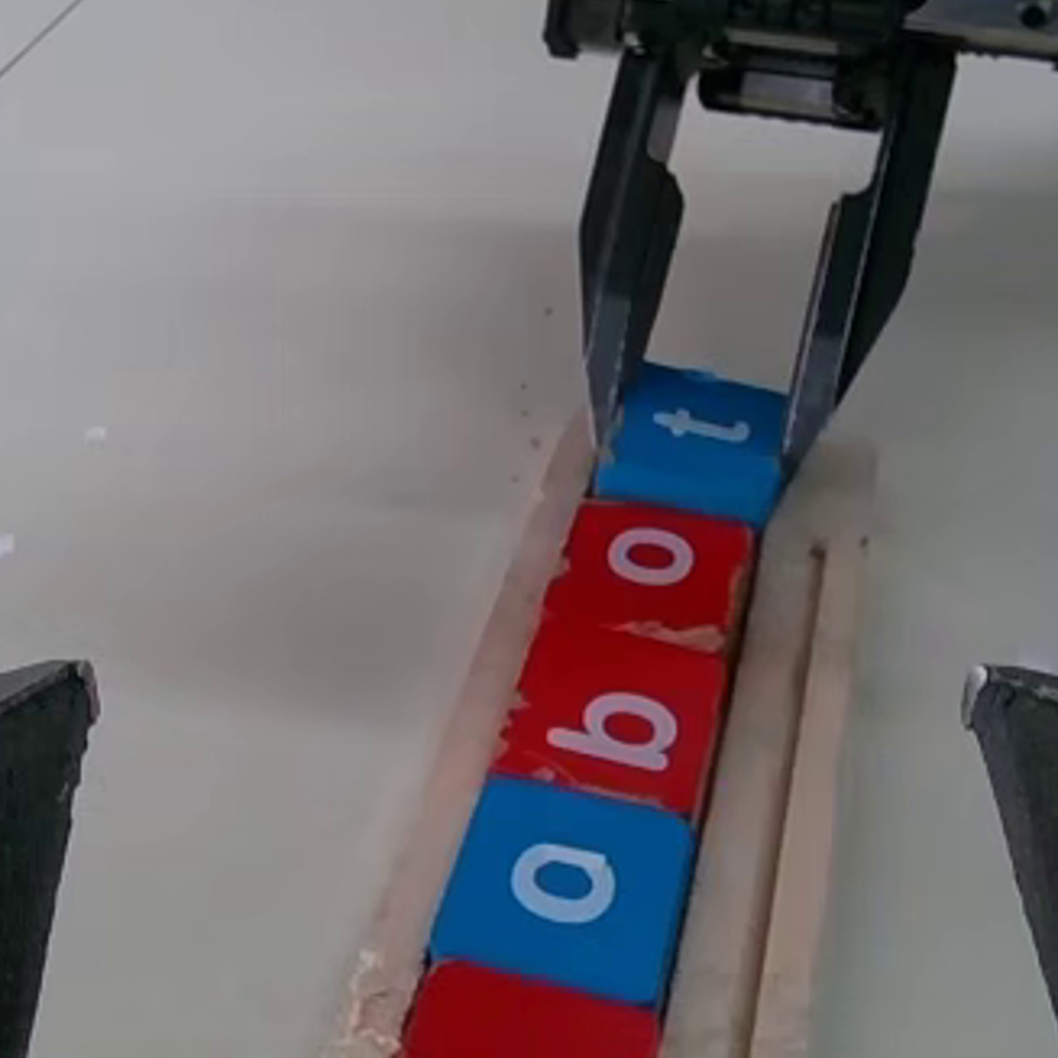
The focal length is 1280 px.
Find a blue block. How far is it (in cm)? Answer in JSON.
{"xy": [571, 884], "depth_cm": 17.8}
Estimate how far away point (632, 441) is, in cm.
23.6
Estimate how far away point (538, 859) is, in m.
0.181
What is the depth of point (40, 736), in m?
0.090
